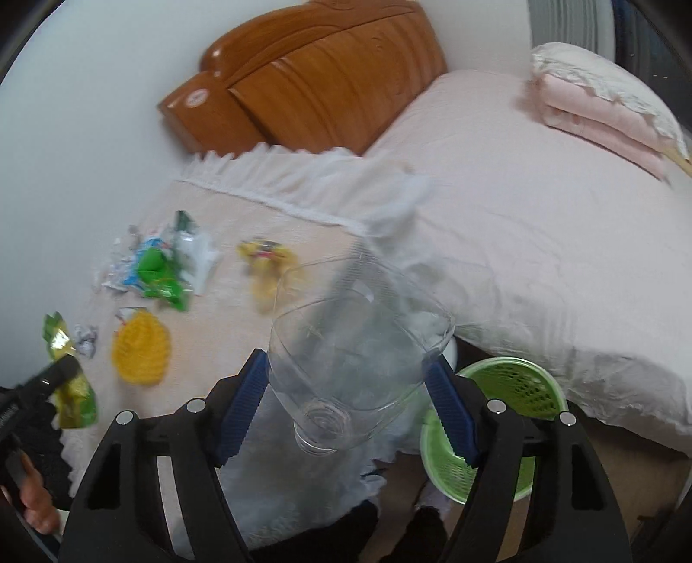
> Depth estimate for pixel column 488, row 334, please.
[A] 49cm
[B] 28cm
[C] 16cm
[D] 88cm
A
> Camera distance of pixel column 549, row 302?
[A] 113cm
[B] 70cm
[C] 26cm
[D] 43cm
D
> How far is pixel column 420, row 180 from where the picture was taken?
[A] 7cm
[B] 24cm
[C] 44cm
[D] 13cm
B
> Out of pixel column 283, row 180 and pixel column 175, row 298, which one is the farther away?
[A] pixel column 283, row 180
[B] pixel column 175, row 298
A
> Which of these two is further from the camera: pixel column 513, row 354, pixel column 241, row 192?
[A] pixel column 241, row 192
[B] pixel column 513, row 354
B
